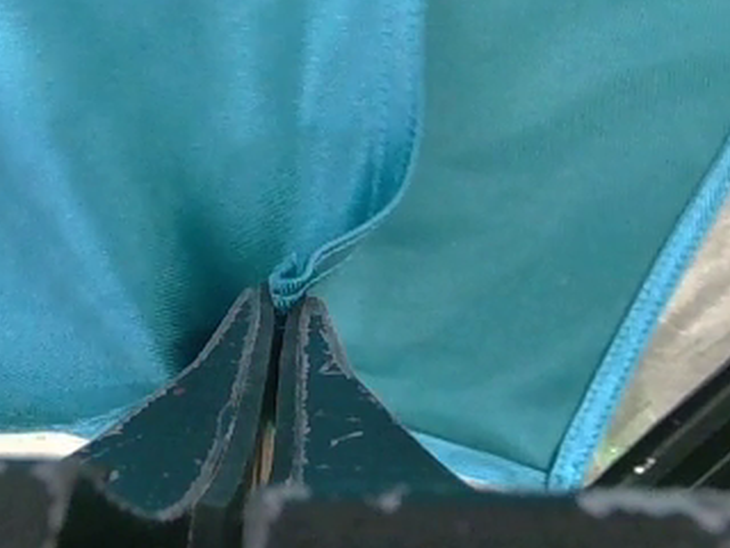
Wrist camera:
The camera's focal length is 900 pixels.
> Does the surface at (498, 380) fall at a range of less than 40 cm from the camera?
Yes
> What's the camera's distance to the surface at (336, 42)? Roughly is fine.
Around 18 cm
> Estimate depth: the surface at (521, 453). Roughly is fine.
Around 27 cm
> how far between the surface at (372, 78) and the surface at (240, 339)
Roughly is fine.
Around 8 cm
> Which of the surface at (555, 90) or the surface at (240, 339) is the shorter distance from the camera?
The surface at (240, 339)
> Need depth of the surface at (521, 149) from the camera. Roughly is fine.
Around 22 cm
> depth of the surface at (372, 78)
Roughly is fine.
Around 18 cm
